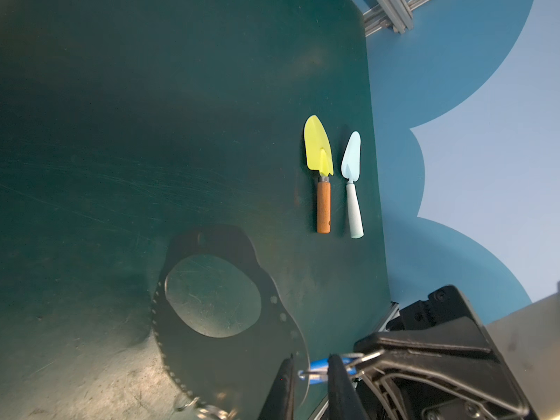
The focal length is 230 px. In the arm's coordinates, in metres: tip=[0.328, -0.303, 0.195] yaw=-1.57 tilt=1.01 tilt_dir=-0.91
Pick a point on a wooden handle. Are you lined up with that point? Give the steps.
Wooden handle: pixel (324, 208)
Spot straight below the gripper: (144, 308)
Offset right in the picture ≈ 0.237 m
Offset up in the picture ≈ 0.111 m
Picture right, in the arm's axes = (cos(yaw), sin(yaw)) = (cos(-1.57), sin(-1.57)) = (0.001, -1.000)
Picture up, in the arm's axes = (-sin(yaw), cos(yaw)) = (1.000, 0.001)
Move = offset right * picture right + offset up * picture up = 0.237 * (0.001, -1.000) + 0.111 * (1.000, 0.001) = (0.111, -0.237) m
Goal = tip + move = (0.328, -0.303) + (0.111, -0.237) = (0.439, -0.540) m
Distance to move = sqrt(0.111^2 + (-0.237)^2) = 0.262 m
Lined up (within 0.02 m)? 0.262 >= 0.02, so no
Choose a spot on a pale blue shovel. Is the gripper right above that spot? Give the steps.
Pale blue shovel: pixel (351, 163)
Spot straight below the gripper: (144, 308)
Offset right in the picture ≈ 0.340 m
Offset up in the picture ≈ 0.211 m
Picture right, in the arm's axes = (cos(yaw), sin(yaw)) = (cos(-1.57), sin(-1.57)) = (0.001, -1.000)
Picture up, in the arm's axes = (-sin(yaw), cos(yaw)) = (1.000, 0.001)
Move = offset right * picture right + offset up * picture up = 0.340 * (0.001, -1.000) + 0.211 * (1.000, 0.001) = (0.211, -0.340) m
Goal = tip + move = (0.328, -0.303) + (0.211, -0.340) = (0.539, -0.643) m
Distance to move = sqrt(0.211^2 + (-0.340)^2) = 0.400 m
Lined up (within 0.02 m)? 0.400 >= 0.02, so no
